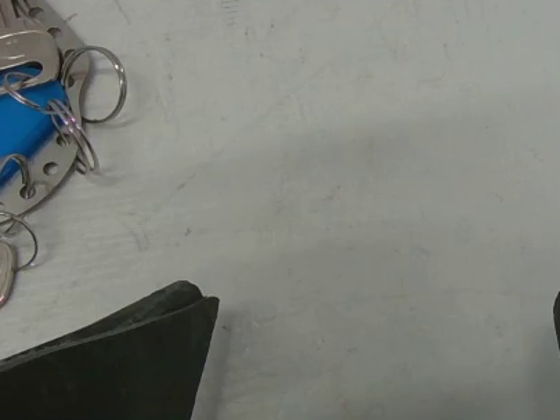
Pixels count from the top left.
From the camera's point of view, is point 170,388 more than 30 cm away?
Nope.
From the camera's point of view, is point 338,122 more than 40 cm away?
Nope.
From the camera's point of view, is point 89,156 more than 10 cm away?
Yep.
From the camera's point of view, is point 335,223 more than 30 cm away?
Nope.
